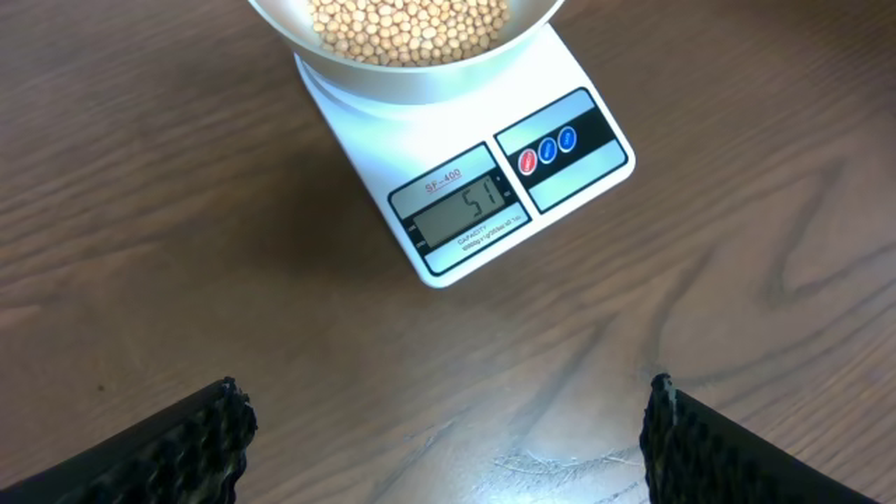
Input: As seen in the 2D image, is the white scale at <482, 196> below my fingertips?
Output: no
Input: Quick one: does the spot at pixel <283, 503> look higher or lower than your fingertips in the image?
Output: lower
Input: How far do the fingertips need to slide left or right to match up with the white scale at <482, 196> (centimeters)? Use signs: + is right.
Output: 1.8
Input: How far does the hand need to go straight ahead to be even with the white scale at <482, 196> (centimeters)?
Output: 18.6
